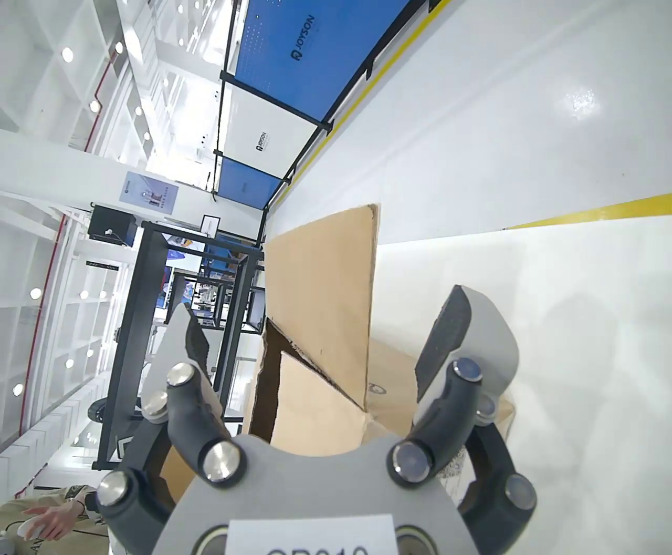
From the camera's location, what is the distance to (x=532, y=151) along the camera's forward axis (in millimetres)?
806

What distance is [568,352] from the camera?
18.6cm

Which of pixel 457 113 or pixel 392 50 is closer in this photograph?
pixel 457 113

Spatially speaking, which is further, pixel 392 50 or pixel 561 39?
pixel 392 50

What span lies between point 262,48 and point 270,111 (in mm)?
689

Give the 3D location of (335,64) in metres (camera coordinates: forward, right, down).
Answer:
(2.038, 0.082, -1.857)

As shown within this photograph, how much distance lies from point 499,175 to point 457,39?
0.952 metres

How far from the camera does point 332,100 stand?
242.0 cm

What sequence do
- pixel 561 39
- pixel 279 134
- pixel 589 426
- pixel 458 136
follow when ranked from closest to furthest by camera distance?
pixel 589 426
pixel 561 39
pixel 458 136
pixel 279 134

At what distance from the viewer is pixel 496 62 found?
3.227 feet

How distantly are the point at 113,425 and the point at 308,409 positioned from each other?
2.979 ft

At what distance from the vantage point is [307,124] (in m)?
2.757

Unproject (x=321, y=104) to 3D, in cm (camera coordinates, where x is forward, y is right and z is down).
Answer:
(249.8, -5.6, -181.1)

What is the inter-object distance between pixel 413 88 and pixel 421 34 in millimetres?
425

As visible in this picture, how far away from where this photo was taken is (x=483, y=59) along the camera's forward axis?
1.044 m

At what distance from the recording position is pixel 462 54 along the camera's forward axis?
1172 mm

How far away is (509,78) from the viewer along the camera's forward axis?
0.920m
